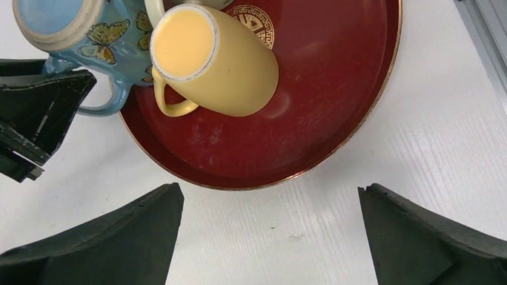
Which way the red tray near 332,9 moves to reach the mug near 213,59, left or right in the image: left.
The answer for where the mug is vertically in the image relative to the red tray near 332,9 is down.
